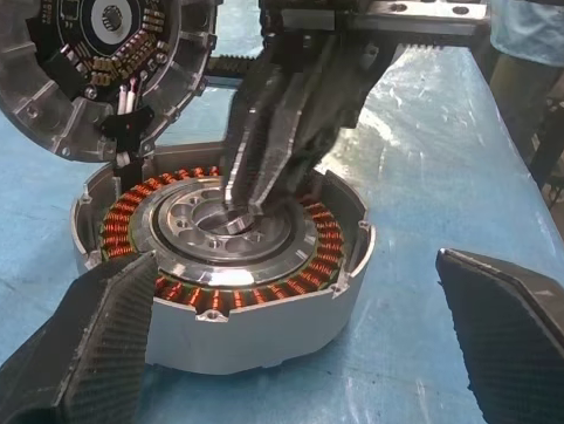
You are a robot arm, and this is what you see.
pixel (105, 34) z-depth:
5.5 inches
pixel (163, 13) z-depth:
5.8 inches
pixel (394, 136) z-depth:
12.1 inches
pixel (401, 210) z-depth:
9.1 inches
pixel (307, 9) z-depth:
6.0 inches
